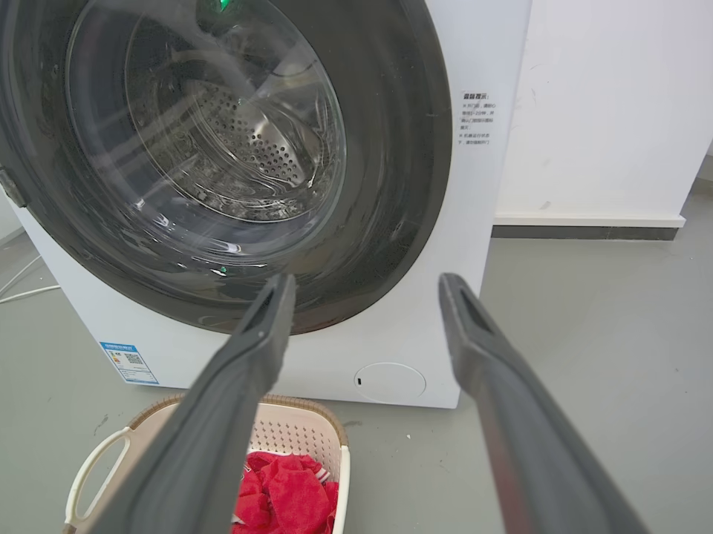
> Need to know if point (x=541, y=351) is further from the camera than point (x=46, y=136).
yes
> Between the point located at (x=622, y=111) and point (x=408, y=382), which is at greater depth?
the point located at (x=622, y=111)
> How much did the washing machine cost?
I can't tell the washing machine's price from this photo.
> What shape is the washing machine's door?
Round.
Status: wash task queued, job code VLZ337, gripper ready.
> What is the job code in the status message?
The job code is VLZ337.
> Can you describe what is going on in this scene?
A white front-loading washing machine stands on a grey floor, and its drum looks empty through the round door. In front of it is a beige laundry basket with red fabric inside. Two dark gripper fingers reach into the view from the bottom.
